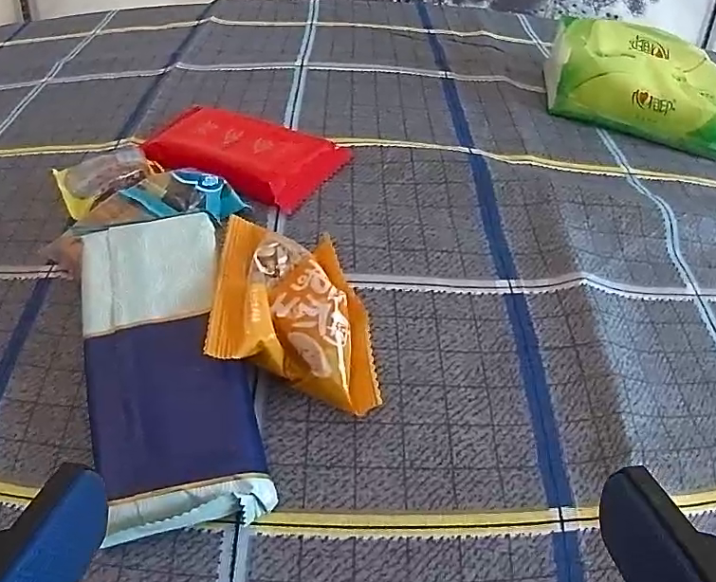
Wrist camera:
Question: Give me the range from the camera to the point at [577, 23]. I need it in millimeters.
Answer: The camera is separated from the point at [577, 23] by 360 mm.

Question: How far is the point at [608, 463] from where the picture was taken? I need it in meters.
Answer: Along the camera's viewing axis, the point at [608, 463] is 0.188 m out.

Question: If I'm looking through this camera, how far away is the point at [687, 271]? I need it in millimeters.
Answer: The distance from the camera to the point at [687, 271] is 268 mm.

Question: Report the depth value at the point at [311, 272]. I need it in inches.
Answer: Relative to the camera, the point at [311, 272] sits at a depth of 7.9 in.

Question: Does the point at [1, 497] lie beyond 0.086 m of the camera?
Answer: yes

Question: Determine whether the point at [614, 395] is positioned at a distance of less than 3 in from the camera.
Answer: no

